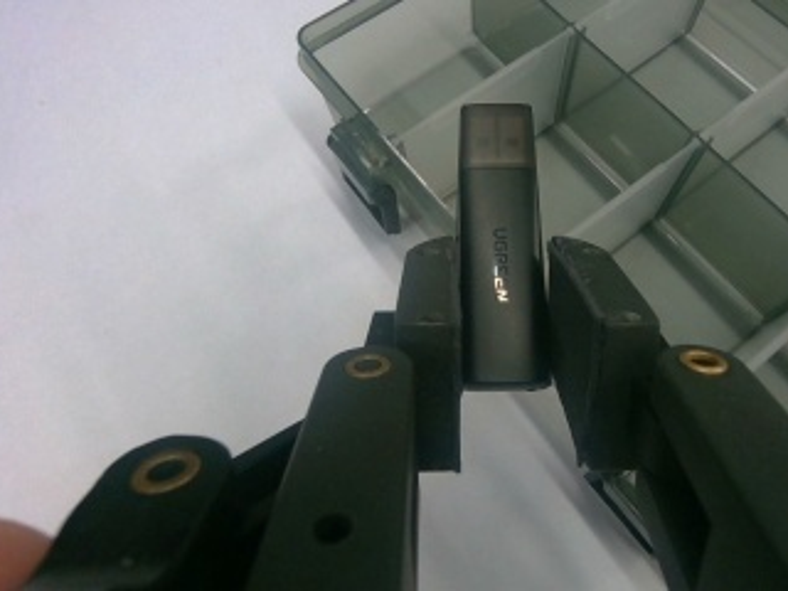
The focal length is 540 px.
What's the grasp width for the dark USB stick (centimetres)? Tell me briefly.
Somewhere near 1.5 centimetres.
